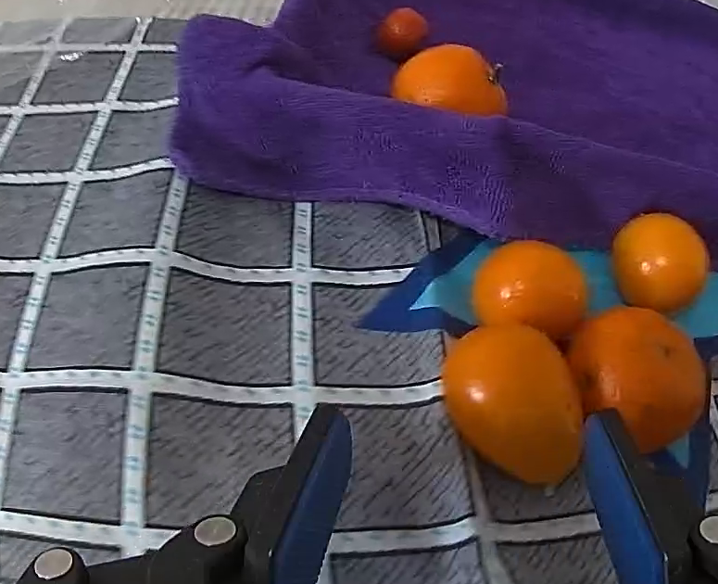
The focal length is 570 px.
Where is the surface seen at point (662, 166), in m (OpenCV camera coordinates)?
(0.099, -0.042, 0.165)

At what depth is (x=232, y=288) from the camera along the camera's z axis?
0.535ft

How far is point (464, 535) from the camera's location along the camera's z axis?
0.404 ft

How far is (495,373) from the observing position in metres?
0.126

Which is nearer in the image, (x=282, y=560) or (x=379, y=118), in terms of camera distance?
(x=282, y=560)

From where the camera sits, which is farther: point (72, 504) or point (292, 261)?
point (292, 261)

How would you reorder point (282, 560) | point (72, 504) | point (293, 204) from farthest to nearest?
point (293, 204) → point (72, 504) → point (282, 560)

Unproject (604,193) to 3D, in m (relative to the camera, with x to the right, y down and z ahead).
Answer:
(0.078, -0.032, 0.169)

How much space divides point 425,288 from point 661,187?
8.6cm

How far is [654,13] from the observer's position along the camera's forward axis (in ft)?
0.963

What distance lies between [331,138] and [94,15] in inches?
6.47

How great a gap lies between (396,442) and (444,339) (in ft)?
0.111

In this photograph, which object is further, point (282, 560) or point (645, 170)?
point (645, 170)

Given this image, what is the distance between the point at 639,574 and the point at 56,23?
0.978ft

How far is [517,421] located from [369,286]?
0.063 metres

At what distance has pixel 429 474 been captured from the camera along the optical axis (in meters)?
0.133

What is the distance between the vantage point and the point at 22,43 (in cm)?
21.8

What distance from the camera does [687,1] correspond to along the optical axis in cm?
28.7

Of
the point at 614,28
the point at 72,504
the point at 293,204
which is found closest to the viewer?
the point at 72,504

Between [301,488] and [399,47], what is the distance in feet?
0.652

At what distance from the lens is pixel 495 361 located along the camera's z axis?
0.127 meters

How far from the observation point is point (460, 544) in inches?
4.79

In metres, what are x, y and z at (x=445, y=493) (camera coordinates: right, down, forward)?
(0.019, 0.049, 0.130)
